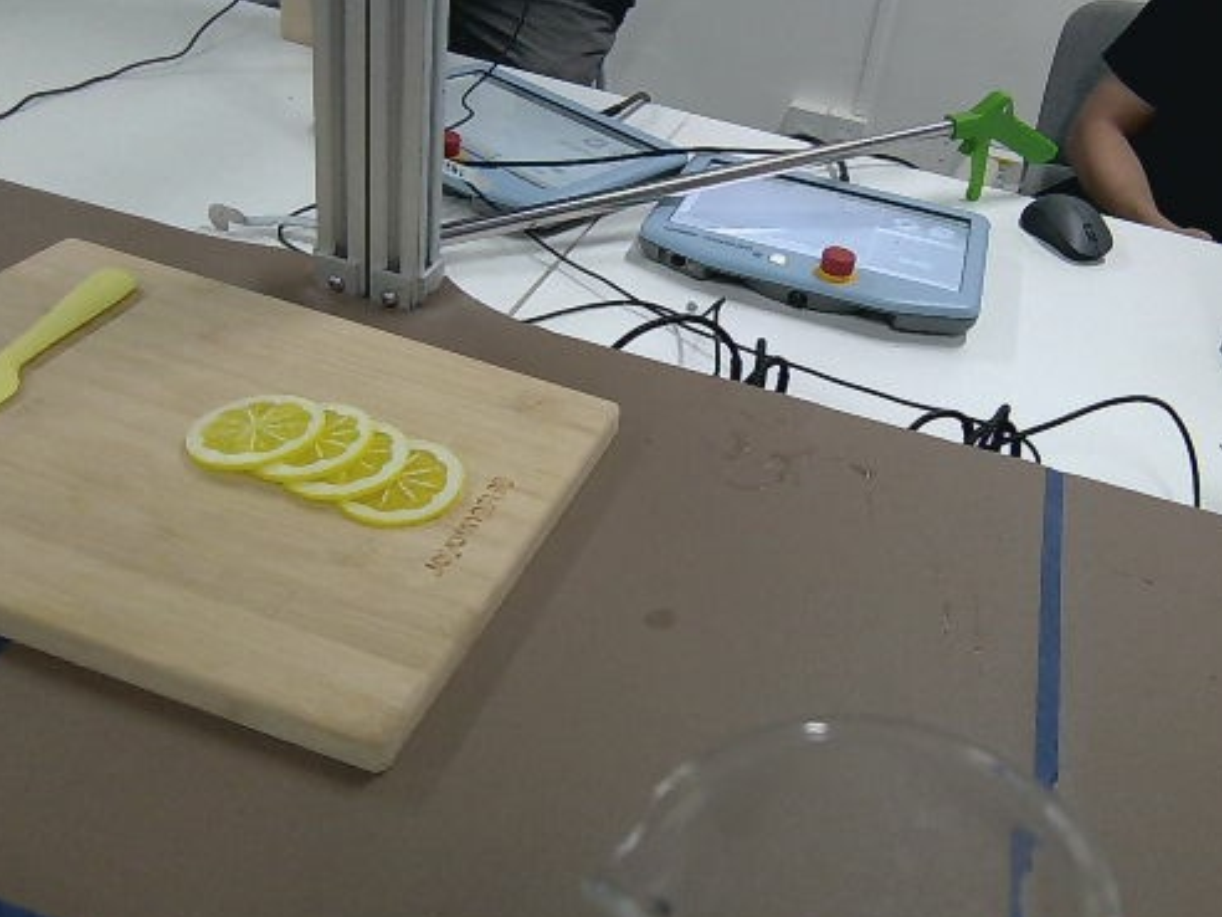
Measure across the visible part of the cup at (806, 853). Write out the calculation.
Actual size ≈ 17.4 cm
Opposite edges: (614, 853), (1094, 853)
Size in pixels = 1094 − 614 = 480 px
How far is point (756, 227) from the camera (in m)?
1.012
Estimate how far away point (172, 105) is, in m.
1.091
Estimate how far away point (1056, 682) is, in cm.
50.6
